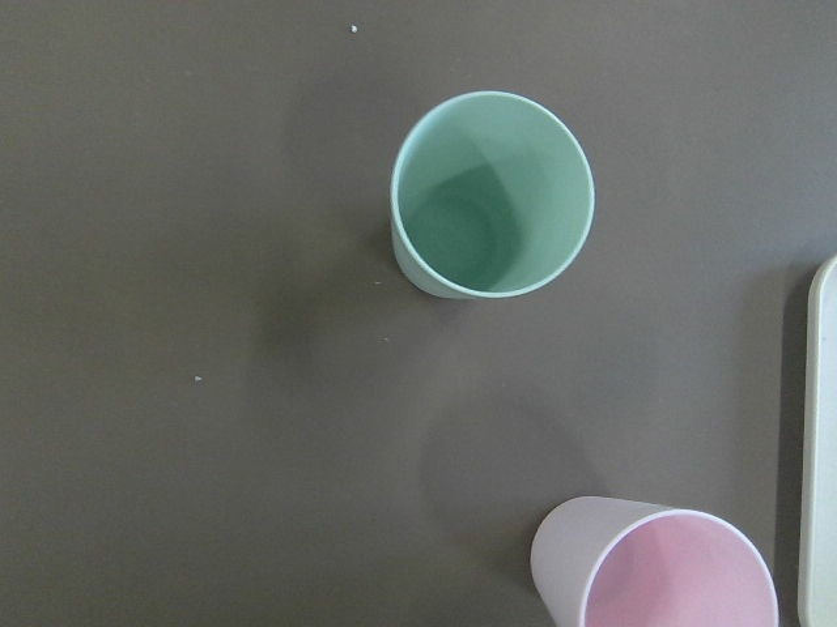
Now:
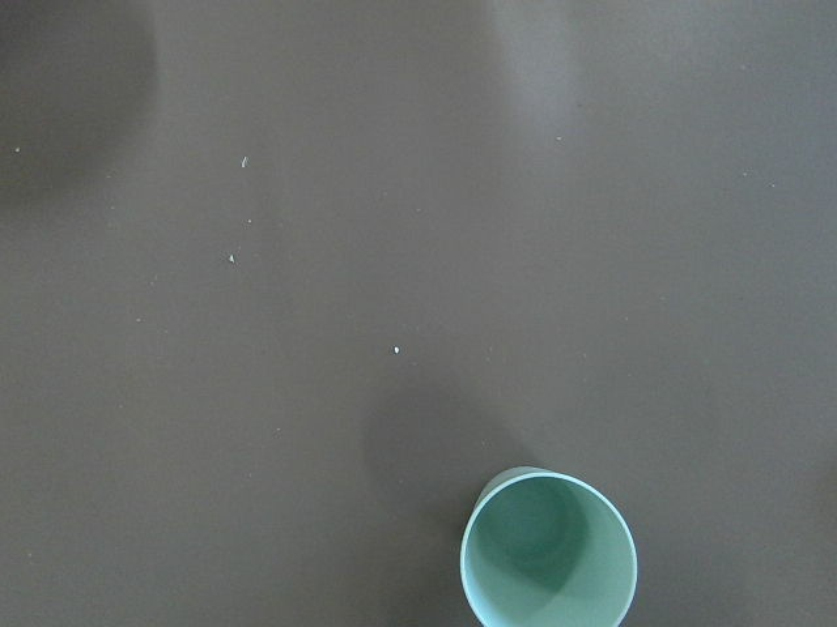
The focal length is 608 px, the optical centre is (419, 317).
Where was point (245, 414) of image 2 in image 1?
[146, 40]
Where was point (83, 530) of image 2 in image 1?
out of view
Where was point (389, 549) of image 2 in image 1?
[283, 237]
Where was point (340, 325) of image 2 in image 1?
out of view
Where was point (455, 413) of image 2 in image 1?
[399, 111]
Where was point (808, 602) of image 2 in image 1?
[715, 402]
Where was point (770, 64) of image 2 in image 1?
out of view
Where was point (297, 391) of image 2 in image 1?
[220, 33]
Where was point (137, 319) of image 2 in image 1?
out of view
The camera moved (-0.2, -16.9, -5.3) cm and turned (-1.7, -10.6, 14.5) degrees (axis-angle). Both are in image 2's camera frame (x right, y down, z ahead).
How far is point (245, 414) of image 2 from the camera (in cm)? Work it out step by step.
In image 1: (146, 40)
Lens distortion: small
Corrected for the turn = (146, 40) rotated by (1.7, 10.6, -14.5) degrees = (211, 98)
Shift in y = 98 - 414 = -316 px
Pixels from centre = 98 - 317 = -219 px
Depth = (focal length · move down - pixels from centre · move ahead) / shift = (608 · (-16.9) - (-219) · (-5.3)) / (-316) = (-10275.2 - 1160.7) / (-316) = -11435.9 / (-316) = 36.2 cm
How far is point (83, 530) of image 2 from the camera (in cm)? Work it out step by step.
In image 1: out of view, so can't triangulate
Estimated depth ≈ 36.0 cm
